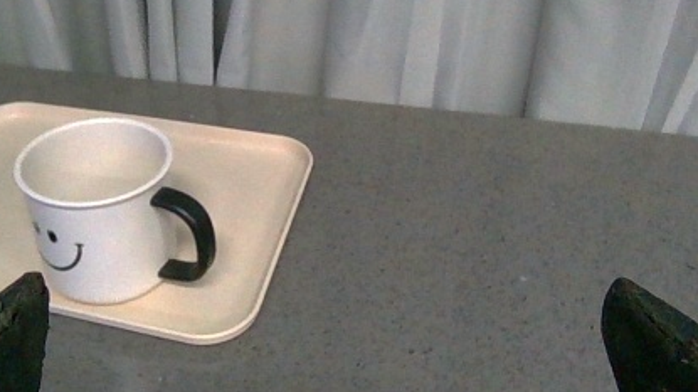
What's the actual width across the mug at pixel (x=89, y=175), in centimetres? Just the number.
8.9
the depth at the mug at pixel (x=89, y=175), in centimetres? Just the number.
47.1
